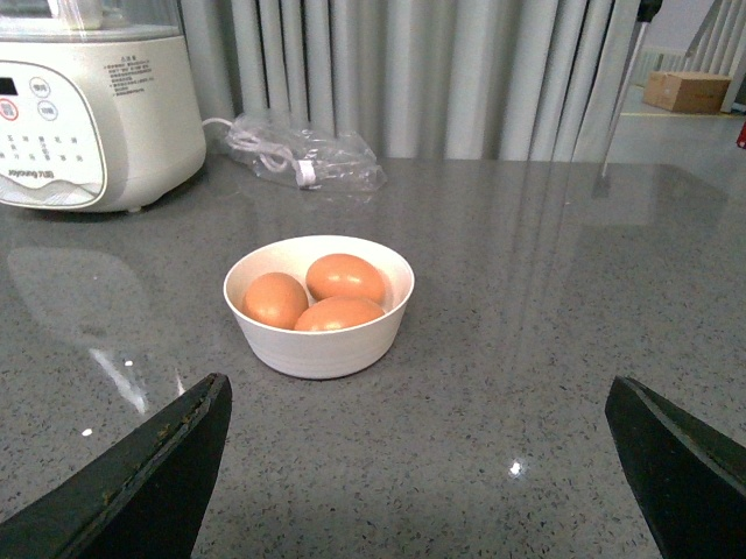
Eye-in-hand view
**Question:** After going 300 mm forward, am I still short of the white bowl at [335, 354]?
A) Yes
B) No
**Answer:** B

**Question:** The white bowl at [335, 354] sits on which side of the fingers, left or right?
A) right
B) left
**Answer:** B

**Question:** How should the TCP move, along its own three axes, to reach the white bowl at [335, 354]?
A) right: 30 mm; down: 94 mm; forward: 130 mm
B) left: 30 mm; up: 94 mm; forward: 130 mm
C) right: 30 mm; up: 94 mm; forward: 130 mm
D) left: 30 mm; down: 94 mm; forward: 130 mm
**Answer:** D

